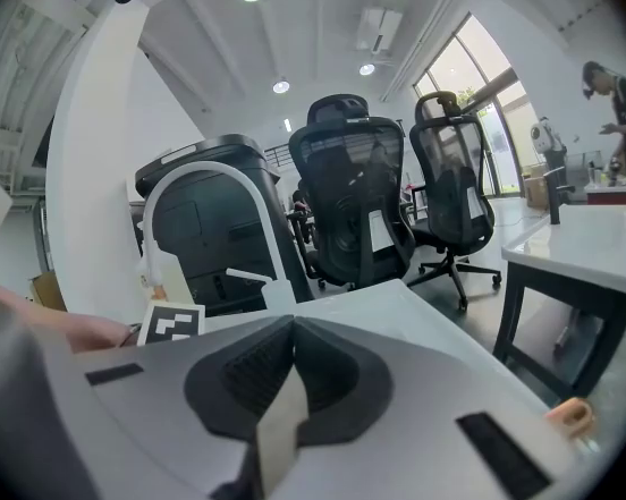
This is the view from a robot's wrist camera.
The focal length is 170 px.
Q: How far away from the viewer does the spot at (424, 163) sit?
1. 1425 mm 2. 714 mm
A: 2
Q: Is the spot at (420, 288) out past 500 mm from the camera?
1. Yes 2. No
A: 1
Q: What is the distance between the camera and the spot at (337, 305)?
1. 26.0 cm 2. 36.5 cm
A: 2
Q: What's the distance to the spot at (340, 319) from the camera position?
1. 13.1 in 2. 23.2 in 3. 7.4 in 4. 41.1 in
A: 1
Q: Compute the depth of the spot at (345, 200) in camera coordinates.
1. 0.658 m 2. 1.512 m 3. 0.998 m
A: 1
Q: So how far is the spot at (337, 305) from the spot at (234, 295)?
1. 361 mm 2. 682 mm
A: 1
